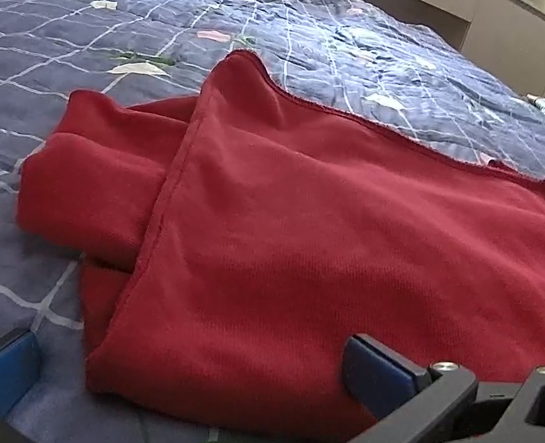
Q: am i right that point x=357, y=424 is further from camera than point x=443, y=395
A: Yes.
Q: Please estimate how far point x=357, y=424 lies from point x=90, y=267. I need it in centimeters.
A: About 10.4 cm.
Q: What depth does the camera see point x=355, y=129 at (centimeters)?
A: Estimated at 32.9 cm.
Q: What's the distance to point x=490, y=419 from the camera position (centimeters)?
A: Close to 9.0 cm.
Q: Distance of point x=245, y=179 from camera < 50 cm?
A: Yes.
Q: Which one is more in the foreground, point x=90, y=267 or point x=440, y=377?
A: Point x=440, y=377, I think.
